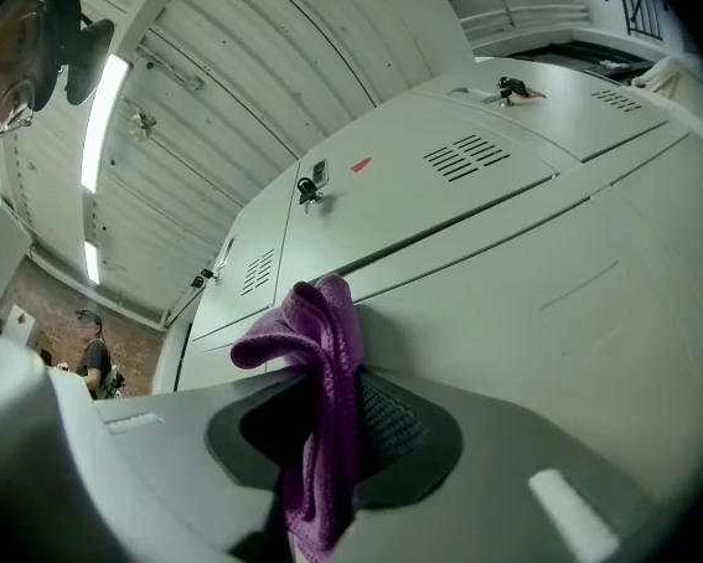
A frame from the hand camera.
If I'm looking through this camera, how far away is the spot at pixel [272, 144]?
1.198 metres
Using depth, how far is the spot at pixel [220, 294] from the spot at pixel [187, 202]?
1.936 metres
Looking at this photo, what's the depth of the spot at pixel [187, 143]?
0.972 metres
